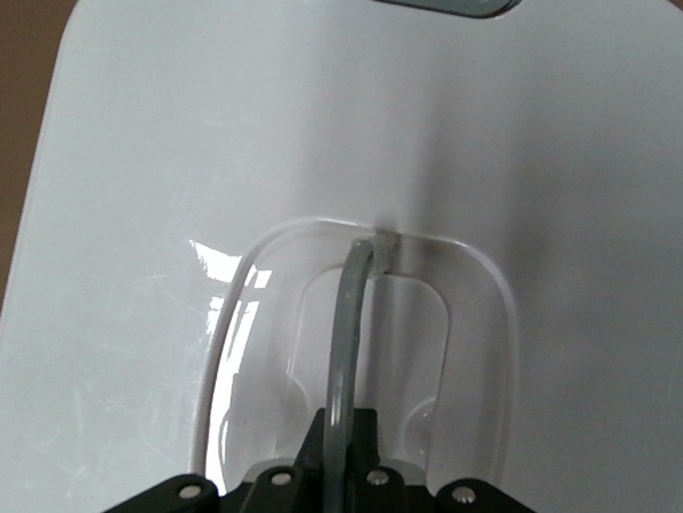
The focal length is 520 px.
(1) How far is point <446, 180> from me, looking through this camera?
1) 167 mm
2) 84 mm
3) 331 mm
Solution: 1) 167 mm
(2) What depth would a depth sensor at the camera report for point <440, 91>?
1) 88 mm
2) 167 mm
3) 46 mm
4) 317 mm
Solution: 2) 167 mm
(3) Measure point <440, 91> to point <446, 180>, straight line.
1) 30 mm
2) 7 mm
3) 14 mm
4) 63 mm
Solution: 1) 30 mm
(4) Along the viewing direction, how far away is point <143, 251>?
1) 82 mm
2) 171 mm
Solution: 2) 171 mm
